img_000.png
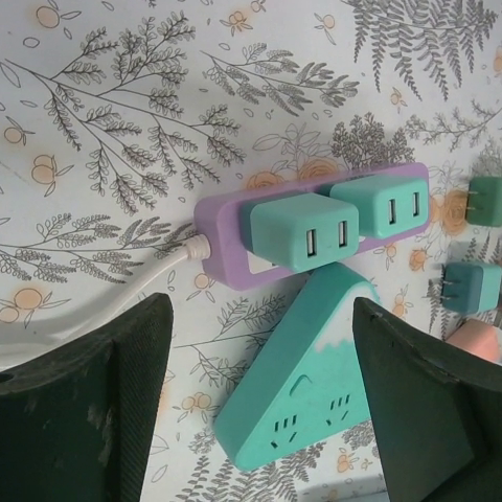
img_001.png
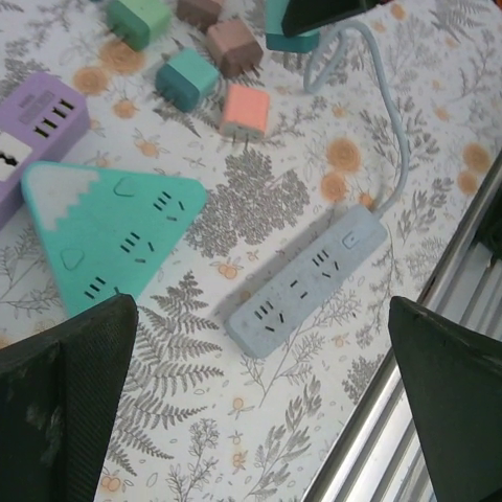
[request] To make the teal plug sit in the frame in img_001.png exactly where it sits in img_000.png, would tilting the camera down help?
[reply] no
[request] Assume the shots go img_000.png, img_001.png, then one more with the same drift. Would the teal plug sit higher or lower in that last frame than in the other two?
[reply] higher
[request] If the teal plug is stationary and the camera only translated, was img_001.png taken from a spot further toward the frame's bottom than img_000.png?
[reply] yes
